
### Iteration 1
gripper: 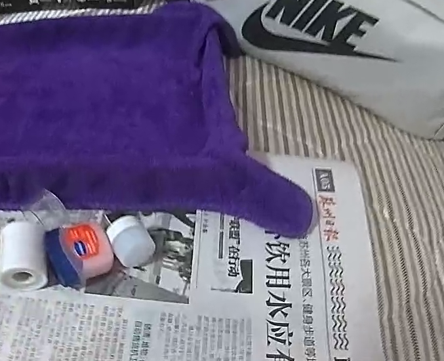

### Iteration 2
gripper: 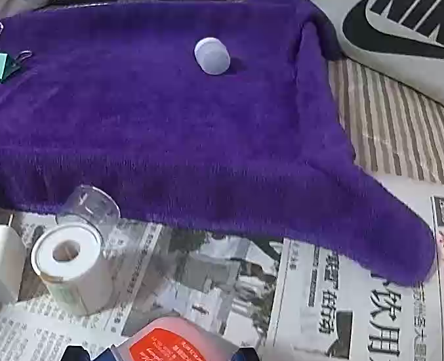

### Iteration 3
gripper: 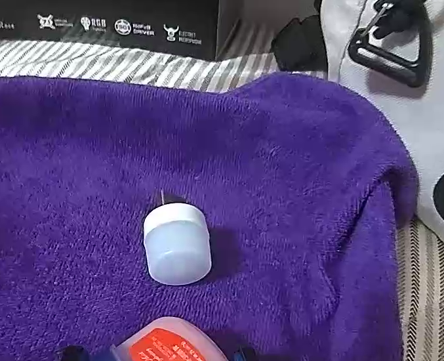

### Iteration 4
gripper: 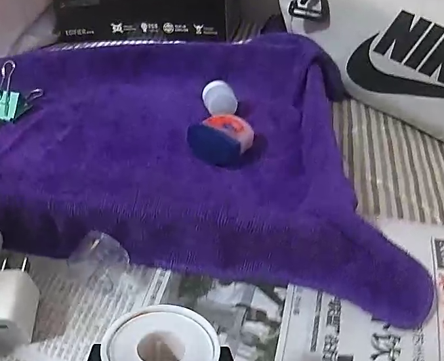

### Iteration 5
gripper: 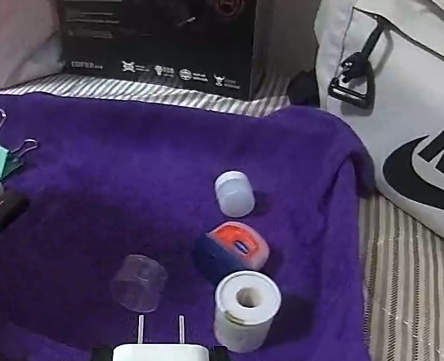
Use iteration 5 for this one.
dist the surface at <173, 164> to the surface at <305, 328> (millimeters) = 156
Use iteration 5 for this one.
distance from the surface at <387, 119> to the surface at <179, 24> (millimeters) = 211
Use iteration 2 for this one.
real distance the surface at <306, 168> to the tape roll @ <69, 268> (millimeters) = 106
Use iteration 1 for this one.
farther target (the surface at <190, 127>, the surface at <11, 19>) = surface at <11, 19>
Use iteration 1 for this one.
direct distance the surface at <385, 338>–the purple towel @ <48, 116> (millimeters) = 294
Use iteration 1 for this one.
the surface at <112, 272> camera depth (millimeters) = 225
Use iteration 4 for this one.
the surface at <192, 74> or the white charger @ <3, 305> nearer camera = white charger @ <3, 305>
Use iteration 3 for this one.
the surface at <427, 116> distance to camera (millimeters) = 148
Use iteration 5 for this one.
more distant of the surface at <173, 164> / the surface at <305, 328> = surface at <173, 164>
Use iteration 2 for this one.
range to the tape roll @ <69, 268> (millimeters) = 147
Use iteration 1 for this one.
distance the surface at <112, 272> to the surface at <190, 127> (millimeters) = 131
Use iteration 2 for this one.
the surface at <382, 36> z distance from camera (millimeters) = 284
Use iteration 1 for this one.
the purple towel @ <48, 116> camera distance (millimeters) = 304
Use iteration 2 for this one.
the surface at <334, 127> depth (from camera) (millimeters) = 197
